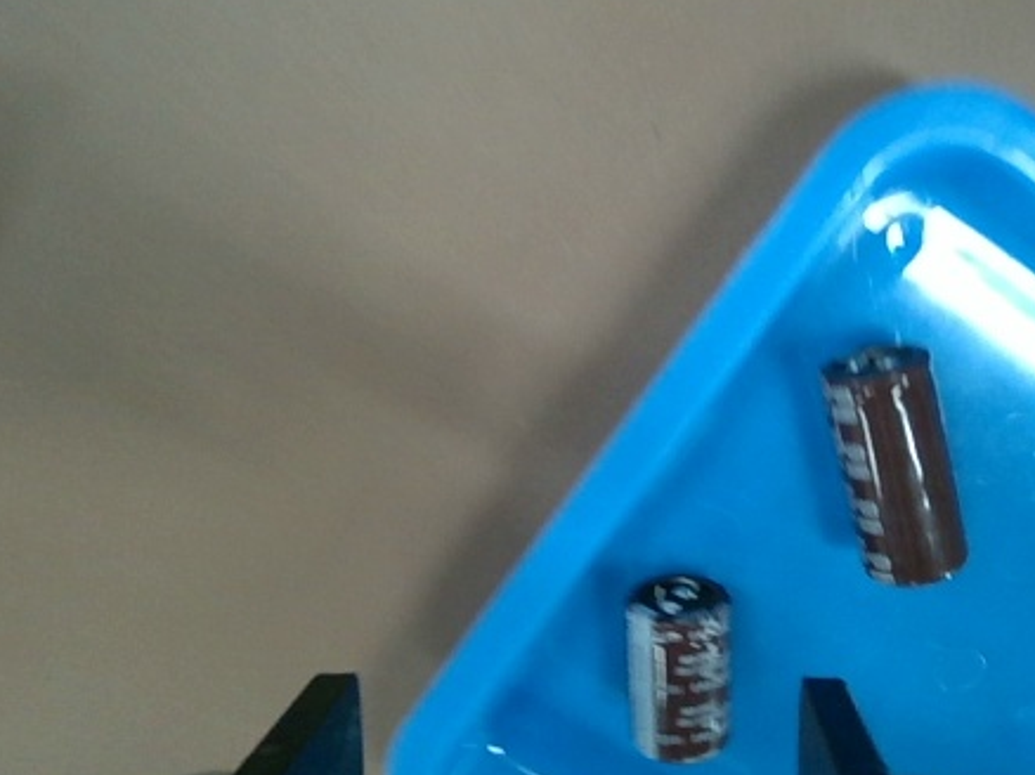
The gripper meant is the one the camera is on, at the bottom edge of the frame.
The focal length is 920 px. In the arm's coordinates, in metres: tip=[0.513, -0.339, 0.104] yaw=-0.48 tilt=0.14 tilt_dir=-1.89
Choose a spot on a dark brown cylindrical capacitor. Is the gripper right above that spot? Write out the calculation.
Dark brown cylindrical capacitor: at (882, 398)
Going straight down, the gripper lands at: (589, 563)
Gap right in the image ≈ 0.076 m
Gap up in the image ≈ 0.043 m
Image right, in the arm's axes = (cos(yaw), sin(yaw)) = (cos(-0.48), sin(-0.48)) = (0.887, -0.462)
Image up, in the arm's axes = (-sin(yaw), cos(yaw)) = (0.462, 0.887)
Move = gap right × image right + gap up × image up = 0.076 × (0.887, -0.462) + 0.043 × (0.462, 0.887) = (0.087, 0.003) m
Goal = tip + move = (0.513, -0.339) + (0.087, 0.003) = (0.600, -0.336) m
Distance to move = √(0.087² + 0.003²) = 0.087 m
Lined up (within 0.02 m)? 0.087 ≥ 0.02, so no
